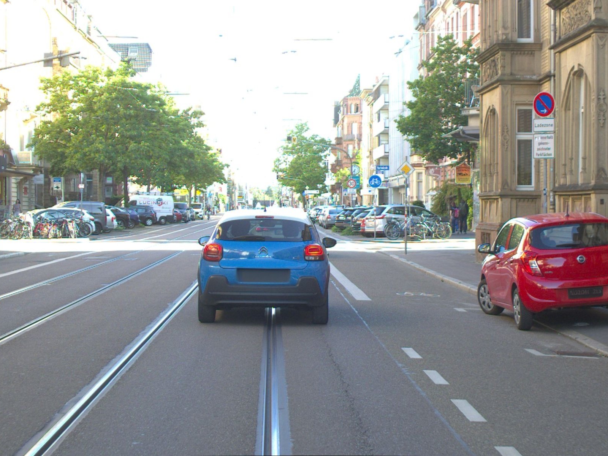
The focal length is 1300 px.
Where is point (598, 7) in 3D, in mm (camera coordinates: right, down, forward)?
(5300, -3937, 23417)

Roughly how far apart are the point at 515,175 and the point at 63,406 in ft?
76.9

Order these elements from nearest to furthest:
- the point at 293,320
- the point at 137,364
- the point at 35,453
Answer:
the point at 35,453
the point at 137,364
the point at 293,320

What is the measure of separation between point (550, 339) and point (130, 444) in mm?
8770

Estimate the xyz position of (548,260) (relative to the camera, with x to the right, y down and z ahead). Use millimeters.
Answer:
(3137, 416, 16724)

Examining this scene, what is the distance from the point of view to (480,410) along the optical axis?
9973 millimetres

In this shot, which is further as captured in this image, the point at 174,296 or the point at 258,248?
the point at 174,296

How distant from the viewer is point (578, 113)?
83.3ft

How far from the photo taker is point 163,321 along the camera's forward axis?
17.1m

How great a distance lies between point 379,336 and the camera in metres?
15.5

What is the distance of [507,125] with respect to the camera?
33126mm

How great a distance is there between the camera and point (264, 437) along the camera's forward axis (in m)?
8.68

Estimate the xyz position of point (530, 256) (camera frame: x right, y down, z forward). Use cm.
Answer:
(295, 36, 1699)

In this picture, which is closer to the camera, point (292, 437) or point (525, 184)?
point (292, 437)

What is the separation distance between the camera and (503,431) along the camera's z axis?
29.6 ft

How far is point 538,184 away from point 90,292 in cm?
1382

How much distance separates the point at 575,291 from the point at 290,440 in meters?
8.93

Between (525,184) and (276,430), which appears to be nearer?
(276,430)

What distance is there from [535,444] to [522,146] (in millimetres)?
24059

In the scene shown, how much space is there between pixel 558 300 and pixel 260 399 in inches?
292

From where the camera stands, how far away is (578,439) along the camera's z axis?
8.85 m

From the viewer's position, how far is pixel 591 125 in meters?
24.6

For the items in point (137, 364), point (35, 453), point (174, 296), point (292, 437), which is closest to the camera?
point (35, 453)
